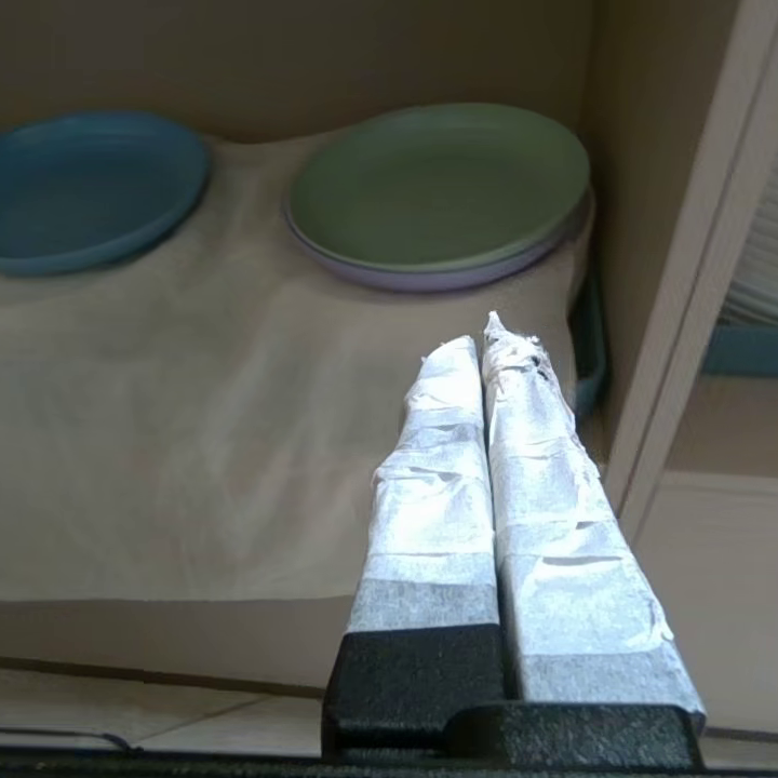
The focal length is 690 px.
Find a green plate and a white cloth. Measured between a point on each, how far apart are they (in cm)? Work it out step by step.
Green plate: pixel (451, 182), depth: about 49.5 cm
White cloth: pixel (91, 436), depth: about 43.5 cm
Offset across the image: about 29.0 cm
Depth offset = 49.5 - 43.5 = 6.0 cm
Total distance = sqrt(offset across the image^2 + depth offset^2) = sqrt(29.0^2 + 6.0^2) = 29.6 cm
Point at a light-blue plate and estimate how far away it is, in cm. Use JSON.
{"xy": [62, 196], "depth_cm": 52.1}
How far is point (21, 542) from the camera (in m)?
0.509
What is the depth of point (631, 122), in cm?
41.1
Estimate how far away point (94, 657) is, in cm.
70.1
